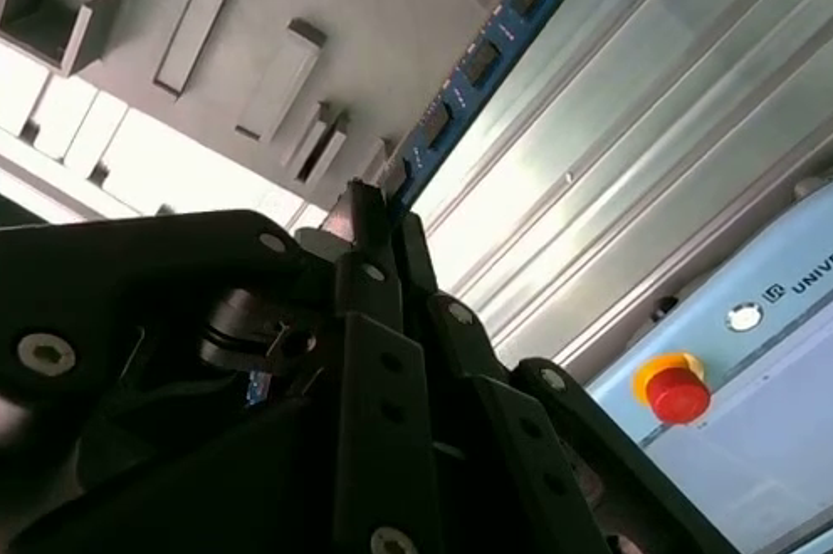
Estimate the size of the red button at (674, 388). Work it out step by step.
Physical span ≈ 3.0 cm
Edge pixels: (664, 369), (691, 422)
Apparent span = √((691 - 664)² + (422 - 369)²) = 59 px
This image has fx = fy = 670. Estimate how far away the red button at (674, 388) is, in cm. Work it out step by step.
Depth = focal length · physical span / apparent span = 670 · 3.0 / 59 = 34.1 cm
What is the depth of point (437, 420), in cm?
11.0
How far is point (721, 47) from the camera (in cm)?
30.0
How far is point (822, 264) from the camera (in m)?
0.310
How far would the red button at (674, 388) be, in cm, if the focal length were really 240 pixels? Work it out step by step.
Depth = focal length · physical span / apparent span = 240 · 3.0 / 59 = 12.2 cm
